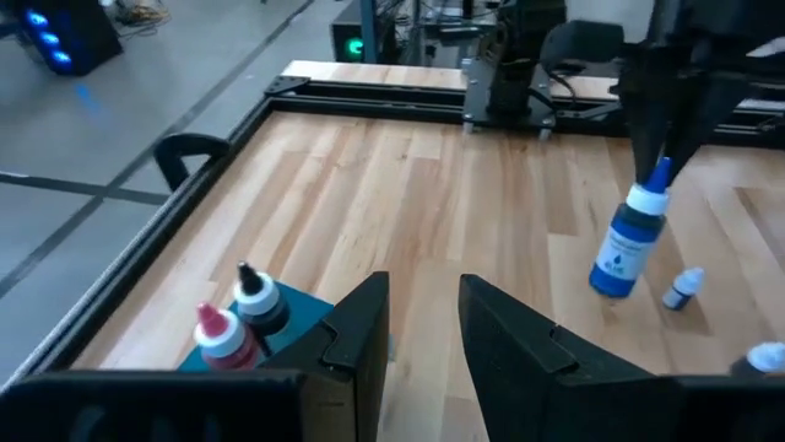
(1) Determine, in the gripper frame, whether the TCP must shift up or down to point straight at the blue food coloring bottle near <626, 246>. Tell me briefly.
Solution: It's down.
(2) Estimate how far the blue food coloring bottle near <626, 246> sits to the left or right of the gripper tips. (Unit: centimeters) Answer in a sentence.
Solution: Seen from the wrist camera, the blue food coloring bottle near <626, 246> is offset from the fingertips by 16.9 cm to the right.
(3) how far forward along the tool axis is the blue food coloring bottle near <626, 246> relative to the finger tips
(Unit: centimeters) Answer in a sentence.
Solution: Depth-wise, along the approach, the blue food coloring bottle near <626, 246> lies in front of the fingers by 18.8 cm.
